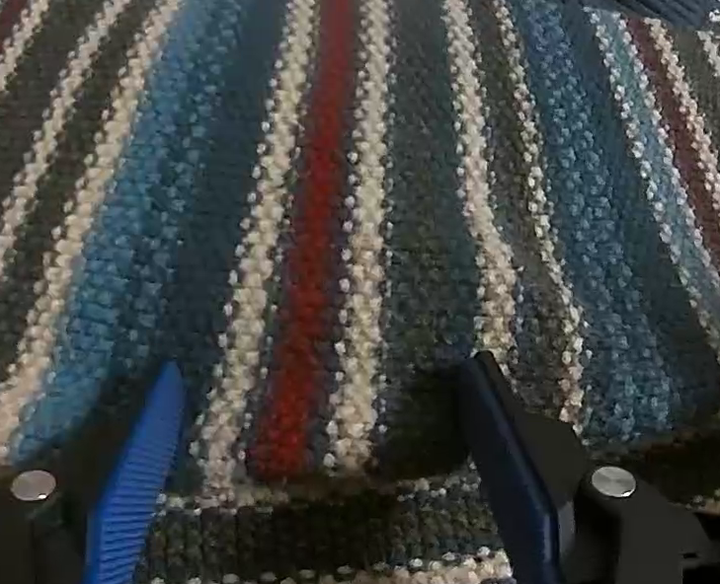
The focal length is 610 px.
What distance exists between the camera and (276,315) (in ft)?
0.413

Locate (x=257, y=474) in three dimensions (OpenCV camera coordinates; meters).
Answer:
(-0.019, 0.036, 0.114)

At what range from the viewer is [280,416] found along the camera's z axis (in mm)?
117

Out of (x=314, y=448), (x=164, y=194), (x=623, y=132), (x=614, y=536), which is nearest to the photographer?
(x=614, y=536)

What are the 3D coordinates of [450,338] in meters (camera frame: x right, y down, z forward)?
(0.019, 0.010, 0.127)

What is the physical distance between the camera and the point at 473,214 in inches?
5.63

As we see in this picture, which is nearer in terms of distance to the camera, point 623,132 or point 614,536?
point 614,536

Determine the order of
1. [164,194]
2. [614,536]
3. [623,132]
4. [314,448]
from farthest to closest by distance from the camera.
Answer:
1. [623,132]
2. [164,194]
3. [314,448]
4. [614,536]

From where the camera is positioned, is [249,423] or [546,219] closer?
[249,423]

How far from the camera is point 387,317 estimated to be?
0.420 ft

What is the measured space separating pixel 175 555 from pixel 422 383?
62mm

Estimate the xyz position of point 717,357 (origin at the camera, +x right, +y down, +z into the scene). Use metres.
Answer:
(0.087, 0.018, 0.129)

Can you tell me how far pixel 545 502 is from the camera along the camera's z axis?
0.260ft

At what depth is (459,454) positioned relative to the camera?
0.121 m

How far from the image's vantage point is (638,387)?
0.124 metres

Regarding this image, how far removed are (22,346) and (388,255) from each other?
0.083 meters

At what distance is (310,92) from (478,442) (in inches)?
3.85

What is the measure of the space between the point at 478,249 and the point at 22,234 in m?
0.107

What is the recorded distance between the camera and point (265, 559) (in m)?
0.114

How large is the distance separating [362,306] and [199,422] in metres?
0.042

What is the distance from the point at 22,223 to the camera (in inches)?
5.05

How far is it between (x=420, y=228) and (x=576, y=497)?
76 millimetres

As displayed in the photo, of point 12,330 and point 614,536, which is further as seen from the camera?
point 12,330
